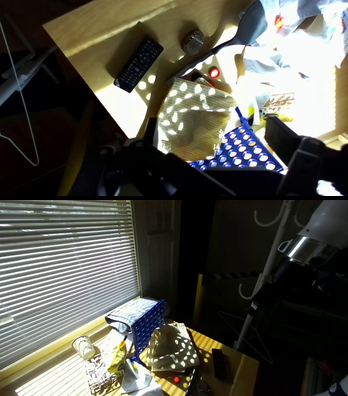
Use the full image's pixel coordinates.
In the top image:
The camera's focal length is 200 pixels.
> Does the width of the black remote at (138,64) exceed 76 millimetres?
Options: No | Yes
No
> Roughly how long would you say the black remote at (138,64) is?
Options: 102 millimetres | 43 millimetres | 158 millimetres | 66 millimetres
158 millimetres
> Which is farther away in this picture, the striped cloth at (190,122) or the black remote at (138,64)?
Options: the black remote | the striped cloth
the striped cloth
